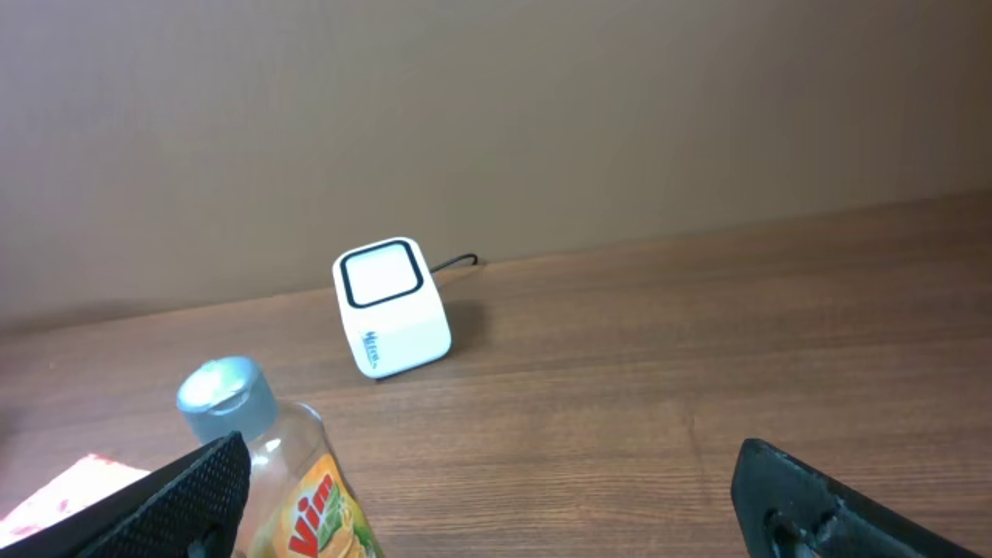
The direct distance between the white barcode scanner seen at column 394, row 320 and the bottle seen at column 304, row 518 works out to 24.8cm.
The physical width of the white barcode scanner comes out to 8.7cm.
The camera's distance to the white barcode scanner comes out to 44.7cm.
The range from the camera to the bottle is 20.7cm.
